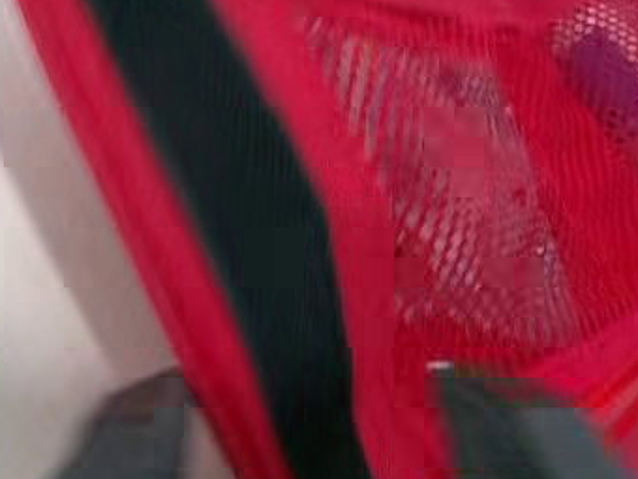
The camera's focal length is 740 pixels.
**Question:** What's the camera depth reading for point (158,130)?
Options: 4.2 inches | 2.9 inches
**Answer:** 4.2 inches

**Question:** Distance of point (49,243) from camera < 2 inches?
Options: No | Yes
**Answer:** No

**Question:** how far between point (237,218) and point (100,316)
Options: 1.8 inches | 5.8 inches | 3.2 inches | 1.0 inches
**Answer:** 1.0 inches

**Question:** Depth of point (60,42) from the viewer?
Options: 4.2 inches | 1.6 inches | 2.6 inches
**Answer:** 4.2 inches

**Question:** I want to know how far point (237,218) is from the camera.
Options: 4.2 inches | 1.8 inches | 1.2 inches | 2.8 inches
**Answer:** 4.2 inches

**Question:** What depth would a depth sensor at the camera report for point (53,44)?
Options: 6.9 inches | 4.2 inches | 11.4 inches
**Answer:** 4.2 inches

